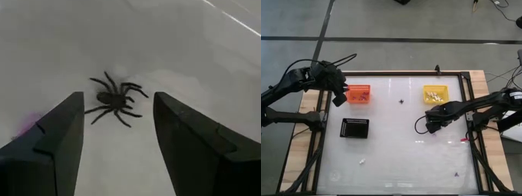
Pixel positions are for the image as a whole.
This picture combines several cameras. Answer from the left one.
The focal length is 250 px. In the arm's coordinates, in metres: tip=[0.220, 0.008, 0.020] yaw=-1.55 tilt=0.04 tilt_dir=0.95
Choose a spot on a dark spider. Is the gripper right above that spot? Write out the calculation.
Dark spider: pixel (114, 100)
Where the gripper would land: (122, 83)
Offset right in the image ≈ -0.004 m
Offset up in the image ≈ -0.010 m
Image right, in the arm's axes = (cos(yaw), sin(yaw)) = (cos(-1.55), sin(-1.55)) = (0.021, -1.000)
Image up, in the arm's axes = (-sin(yaw), cos(yaw)) = (1.000, 0.021)
Move = offset right · image right + offset up · image up = -0.004 · (0.021, -1.000) + (-0.010) · (1.000, 0.021) = (-0.010, 0.004) m
Target = tip + move = (0.220, 0.008) + (-0.010, 0.004) = (0.210, 0.012) m
Length of the move = √((-0.010)² + 0.004²) = 0.011 m
Lined up (within 0.02 m)? 0.011 < 0.02, so yes
